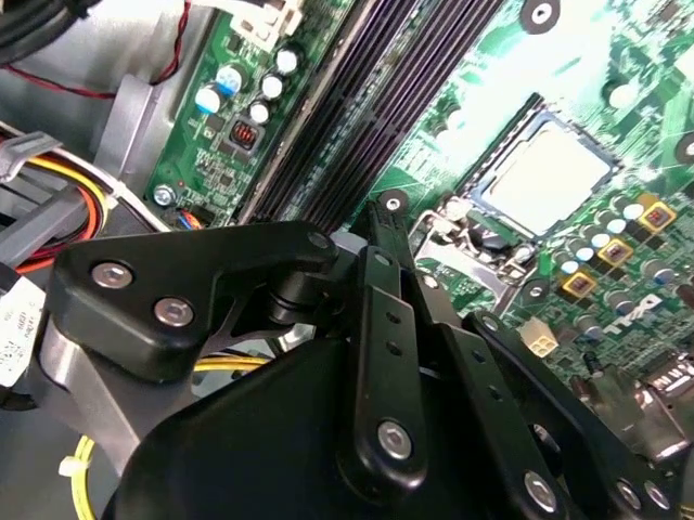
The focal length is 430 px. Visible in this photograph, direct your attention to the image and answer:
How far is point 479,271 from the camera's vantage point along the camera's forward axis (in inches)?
6.65

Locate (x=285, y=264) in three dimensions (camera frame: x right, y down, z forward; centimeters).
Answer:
(-1.4, 0.2, 10.2)

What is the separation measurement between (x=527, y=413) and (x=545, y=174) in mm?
84

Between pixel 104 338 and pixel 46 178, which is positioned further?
pixel 46 178

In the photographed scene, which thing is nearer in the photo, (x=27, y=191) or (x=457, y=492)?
(x=457, y=492)

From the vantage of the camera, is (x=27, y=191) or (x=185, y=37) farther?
(x=27, y=191)

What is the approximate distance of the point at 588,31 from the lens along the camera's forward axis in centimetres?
13.0

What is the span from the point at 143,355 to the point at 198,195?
10.3cm

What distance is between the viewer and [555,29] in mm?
129

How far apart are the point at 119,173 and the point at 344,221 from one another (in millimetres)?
86

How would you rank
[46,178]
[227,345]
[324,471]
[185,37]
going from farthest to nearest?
[46,178] → [185,37] → [227,345] → [324,471]

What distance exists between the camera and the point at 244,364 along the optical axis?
0.167 meters

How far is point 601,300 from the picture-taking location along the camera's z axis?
185mm

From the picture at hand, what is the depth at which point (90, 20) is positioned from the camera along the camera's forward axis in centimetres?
14.3

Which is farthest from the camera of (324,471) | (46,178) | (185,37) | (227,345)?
(46,178)

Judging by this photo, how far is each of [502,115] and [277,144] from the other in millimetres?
77

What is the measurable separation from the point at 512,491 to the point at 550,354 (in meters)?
0.159

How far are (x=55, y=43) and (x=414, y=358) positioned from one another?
160 millimetres

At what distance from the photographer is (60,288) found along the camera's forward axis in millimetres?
68

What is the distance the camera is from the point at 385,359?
0.079 metres

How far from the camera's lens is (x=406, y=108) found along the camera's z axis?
5.43 inches

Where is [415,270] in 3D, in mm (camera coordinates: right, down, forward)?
(21, 4, 129)

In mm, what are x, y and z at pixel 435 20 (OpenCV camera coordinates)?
(26, -70, 126)
